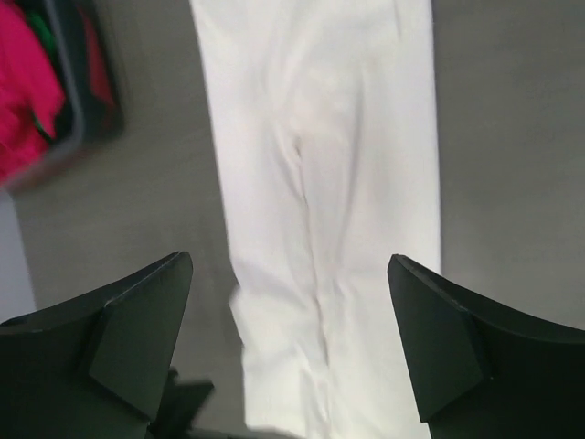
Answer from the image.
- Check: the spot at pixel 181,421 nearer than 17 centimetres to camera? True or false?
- False
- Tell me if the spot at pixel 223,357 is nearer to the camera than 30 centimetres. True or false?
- False
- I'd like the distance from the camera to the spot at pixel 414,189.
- 35.2 centimetres
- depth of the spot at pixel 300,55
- 39.6 centimetres
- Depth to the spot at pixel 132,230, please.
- 55.4 centimetres
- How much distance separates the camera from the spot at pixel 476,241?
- 33.3 centimetres
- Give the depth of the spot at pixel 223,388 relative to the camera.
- 49.5 centimetres
